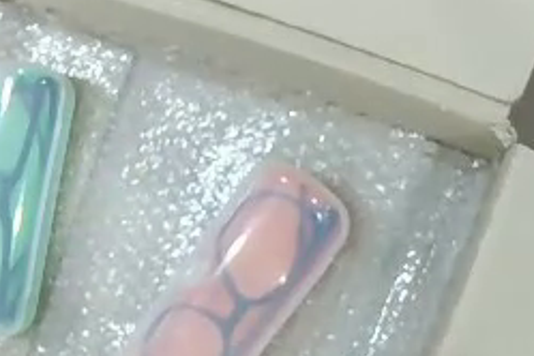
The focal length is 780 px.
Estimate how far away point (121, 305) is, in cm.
43.9
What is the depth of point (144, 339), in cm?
43.7
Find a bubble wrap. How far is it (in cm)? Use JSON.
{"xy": [170, 138], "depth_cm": 43.2}
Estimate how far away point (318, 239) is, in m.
0.418
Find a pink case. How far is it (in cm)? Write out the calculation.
Pixel: (284, 230)
Endpoints: (190, 275), (271, 338)
Apparent span = √((271 − 190)² + (338 − 275)²) = 103 px
Real span ≈ 5.9 cm
Distance = focal length × real span ÷ apparent span = 780 × 5.9 ÷ 103 = 44.7 cm
